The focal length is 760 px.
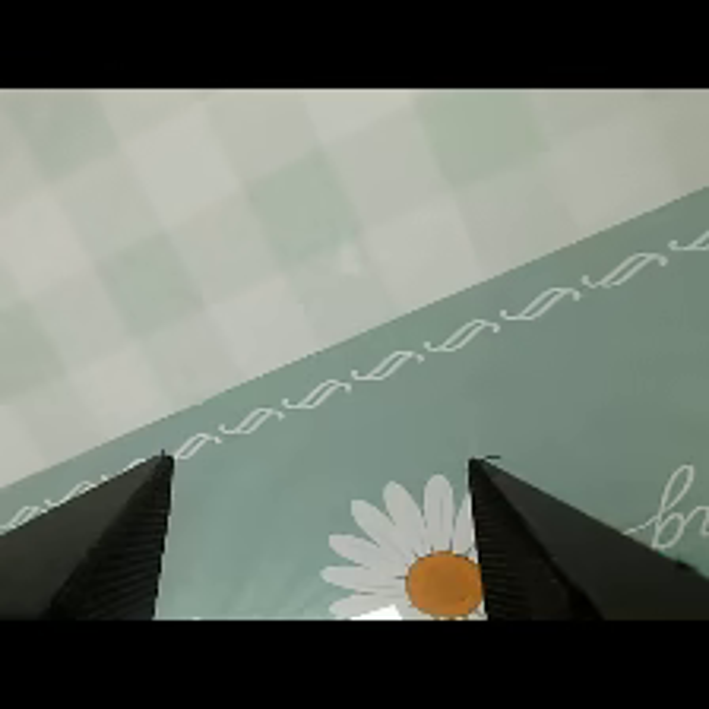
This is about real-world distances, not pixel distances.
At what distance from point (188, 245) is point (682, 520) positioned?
0.824 ft

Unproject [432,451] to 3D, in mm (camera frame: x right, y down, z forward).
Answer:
(47, 39, 349)

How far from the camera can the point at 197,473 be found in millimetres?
374

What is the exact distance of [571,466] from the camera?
0.340 metres

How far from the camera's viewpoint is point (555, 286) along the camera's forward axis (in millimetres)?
317

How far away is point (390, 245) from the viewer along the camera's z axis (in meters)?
0.322

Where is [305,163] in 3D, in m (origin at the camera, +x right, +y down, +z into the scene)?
(-0.010, -0.085, 0.316)

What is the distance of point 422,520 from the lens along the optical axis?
361mm

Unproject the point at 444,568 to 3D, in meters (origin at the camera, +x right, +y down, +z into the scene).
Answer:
(0.055, 0.097, 0.366)

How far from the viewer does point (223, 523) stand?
0.381 meters

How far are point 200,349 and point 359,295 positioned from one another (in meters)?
0.079

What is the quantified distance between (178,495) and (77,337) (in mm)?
92

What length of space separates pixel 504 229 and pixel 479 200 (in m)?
0.016

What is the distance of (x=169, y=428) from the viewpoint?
36.9cm

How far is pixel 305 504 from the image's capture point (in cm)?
36.9

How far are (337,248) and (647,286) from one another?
0.129 meters

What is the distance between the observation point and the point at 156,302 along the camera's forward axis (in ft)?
1.141

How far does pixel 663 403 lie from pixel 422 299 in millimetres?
112
